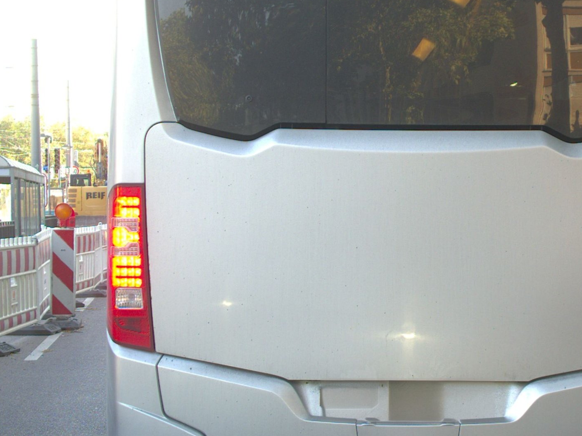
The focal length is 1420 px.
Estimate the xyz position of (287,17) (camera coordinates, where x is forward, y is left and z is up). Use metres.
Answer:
(5.70, 0.01, 0.80)

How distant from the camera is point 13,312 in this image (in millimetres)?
14475

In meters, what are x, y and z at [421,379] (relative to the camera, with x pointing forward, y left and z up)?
(5.69, -0.53, -0.65)

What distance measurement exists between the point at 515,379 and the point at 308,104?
1.39 metres

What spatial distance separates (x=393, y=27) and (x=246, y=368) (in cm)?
150

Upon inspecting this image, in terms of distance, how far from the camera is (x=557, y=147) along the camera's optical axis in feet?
18.7

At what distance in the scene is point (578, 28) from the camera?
569 centimetres

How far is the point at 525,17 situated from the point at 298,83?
0.96 m

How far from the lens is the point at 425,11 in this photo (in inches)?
225

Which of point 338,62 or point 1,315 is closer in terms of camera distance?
point 338,62

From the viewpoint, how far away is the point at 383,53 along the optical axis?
5.71 metres

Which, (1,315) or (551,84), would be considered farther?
(1,315)

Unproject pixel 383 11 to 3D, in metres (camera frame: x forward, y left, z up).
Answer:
(5.70, -0.37, 0.83)

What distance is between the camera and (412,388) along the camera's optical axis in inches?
226

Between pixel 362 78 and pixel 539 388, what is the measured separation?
4.69 ft

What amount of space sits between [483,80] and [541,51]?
256 mm

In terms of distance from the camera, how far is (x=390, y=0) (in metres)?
5.63

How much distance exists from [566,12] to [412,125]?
2.53 ft

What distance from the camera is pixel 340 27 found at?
5699 mm

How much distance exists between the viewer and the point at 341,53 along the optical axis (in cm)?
573

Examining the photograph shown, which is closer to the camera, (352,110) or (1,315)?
(352,110)
